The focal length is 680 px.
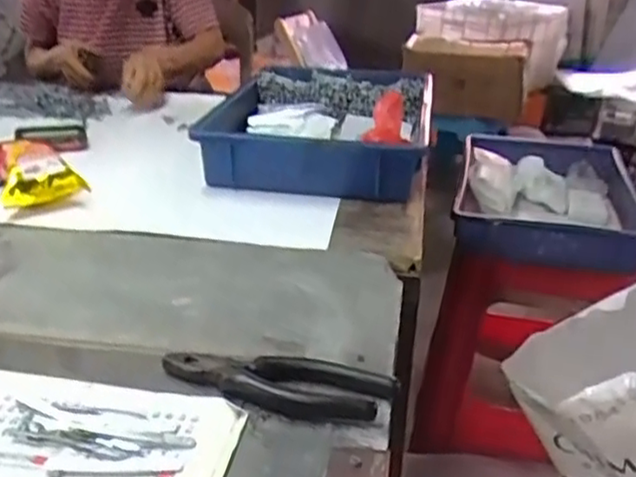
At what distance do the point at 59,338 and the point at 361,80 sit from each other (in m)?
0.832

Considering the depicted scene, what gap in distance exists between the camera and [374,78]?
1.239m

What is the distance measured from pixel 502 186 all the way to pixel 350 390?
0.858 metres

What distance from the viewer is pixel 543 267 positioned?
103.4 centimetres

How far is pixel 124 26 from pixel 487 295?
1.036 metres

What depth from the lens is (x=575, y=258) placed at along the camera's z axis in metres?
0.996

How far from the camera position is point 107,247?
70.6 cm

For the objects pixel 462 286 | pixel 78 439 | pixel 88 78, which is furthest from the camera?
pixel 88 78

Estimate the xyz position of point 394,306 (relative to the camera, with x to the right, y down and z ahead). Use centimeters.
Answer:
(6.6, 5.9, 58.7)

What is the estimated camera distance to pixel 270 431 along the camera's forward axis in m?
0.445

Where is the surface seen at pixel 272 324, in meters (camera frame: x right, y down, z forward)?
(-0.038, 0.072, 0.569)

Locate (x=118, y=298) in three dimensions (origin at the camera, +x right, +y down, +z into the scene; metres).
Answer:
(-0.177, 0.053, 0.601)

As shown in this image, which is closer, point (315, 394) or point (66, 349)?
point (315, 394)

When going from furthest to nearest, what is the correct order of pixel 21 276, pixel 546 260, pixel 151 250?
1. pixel 546 260
2. pixel 151 250
3. pixel 21 276

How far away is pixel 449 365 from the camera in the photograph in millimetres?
1296

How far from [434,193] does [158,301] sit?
1.861 meters

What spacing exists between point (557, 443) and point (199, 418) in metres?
0.529

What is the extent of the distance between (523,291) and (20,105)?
3.089ft

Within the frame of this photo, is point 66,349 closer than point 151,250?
Yes

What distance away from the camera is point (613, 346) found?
871 millimetres

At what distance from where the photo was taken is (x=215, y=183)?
87.3cm

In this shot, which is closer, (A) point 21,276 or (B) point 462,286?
(A) point 21,276

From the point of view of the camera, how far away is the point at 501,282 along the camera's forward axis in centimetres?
110.0
